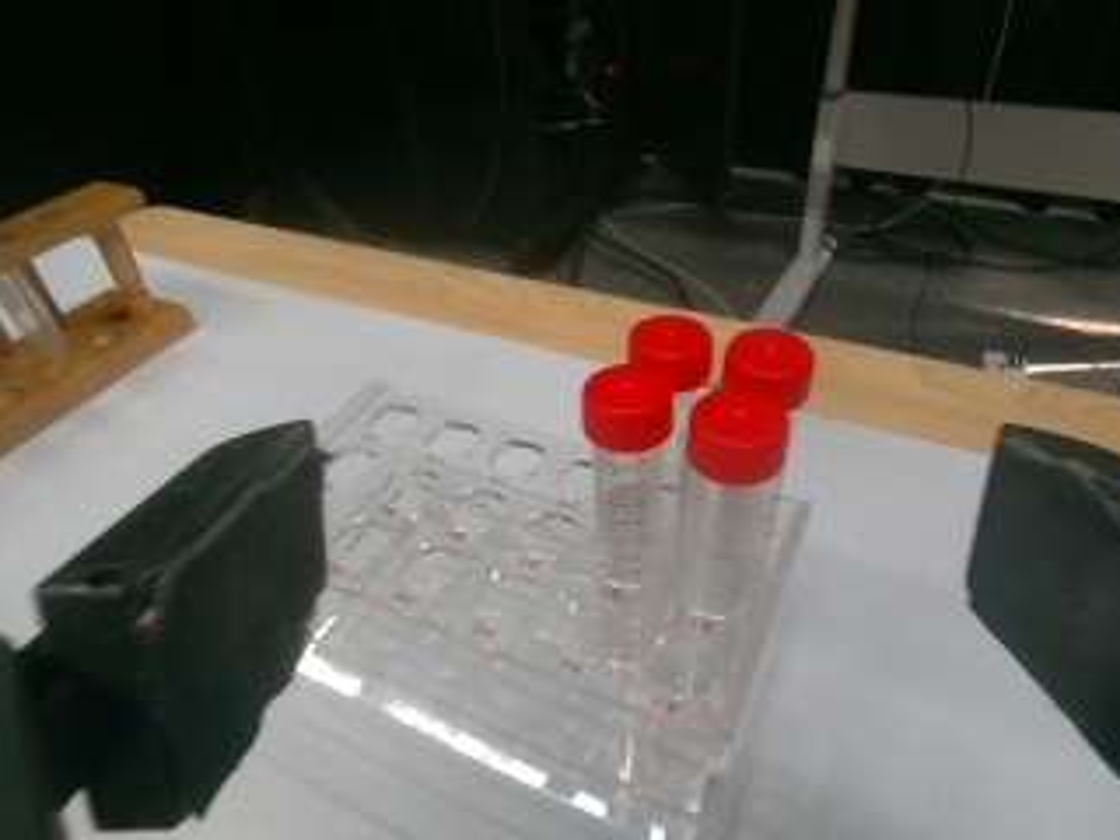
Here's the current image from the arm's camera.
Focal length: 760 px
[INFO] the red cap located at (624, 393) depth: 168 mm
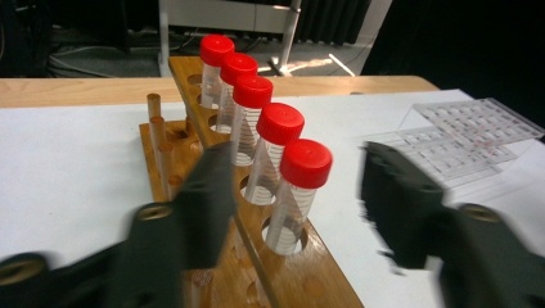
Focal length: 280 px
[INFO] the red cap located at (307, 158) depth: 108 mm
